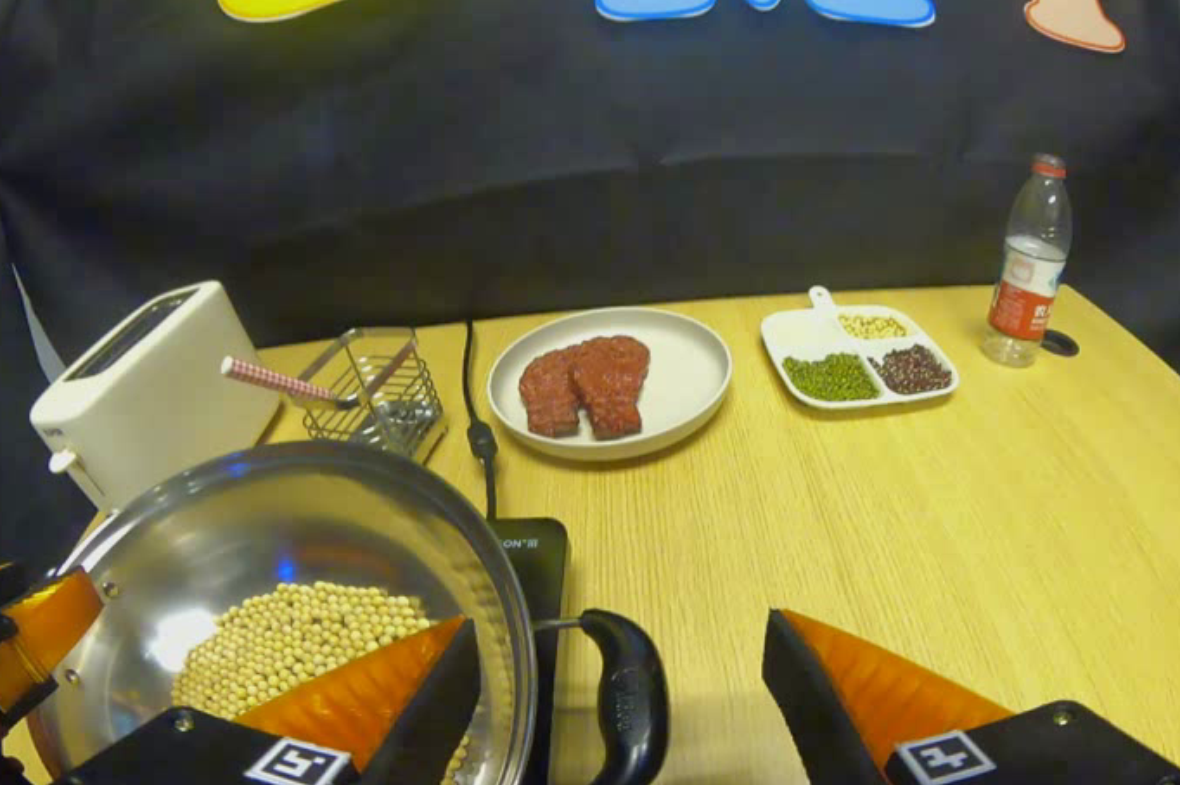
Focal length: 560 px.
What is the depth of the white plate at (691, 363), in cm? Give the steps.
True size ≈ 20.6 cm
Opposite edges: (487, 383), (727, 383)
Apparent size = 727 - 487 = 240 px
Depth = focal length · true size / apparent size = 560 · 20.6 / 240 = 48.1 cm
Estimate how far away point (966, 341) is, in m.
0.489
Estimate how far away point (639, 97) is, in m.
0.464
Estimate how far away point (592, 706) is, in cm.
25.8
